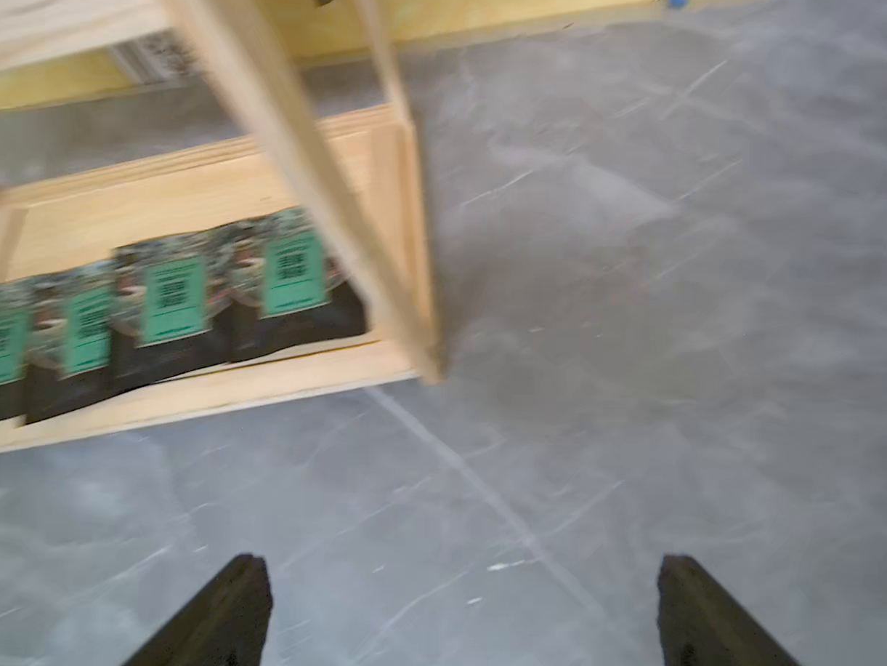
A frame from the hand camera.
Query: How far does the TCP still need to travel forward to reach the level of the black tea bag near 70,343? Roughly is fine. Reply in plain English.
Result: Roughly 7 inches ahead of the tips.
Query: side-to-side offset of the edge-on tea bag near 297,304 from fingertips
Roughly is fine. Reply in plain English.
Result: 4 inches to the left or so.
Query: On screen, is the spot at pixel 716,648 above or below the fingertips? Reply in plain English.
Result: The spot at pixel 716,648 appears below the fingertips in the 2D image.
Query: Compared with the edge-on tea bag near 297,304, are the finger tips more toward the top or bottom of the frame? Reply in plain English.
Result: The finger tips are nearer the bottom of the frame than the edge-on tea bag near 297,304.
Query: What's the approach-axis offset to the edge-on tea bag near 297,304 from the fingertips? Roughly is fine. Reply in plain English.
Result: 7 inches ahead.
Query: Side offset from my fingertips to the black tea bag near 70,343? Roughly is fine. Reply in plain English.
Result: 9 inches to the left or so.
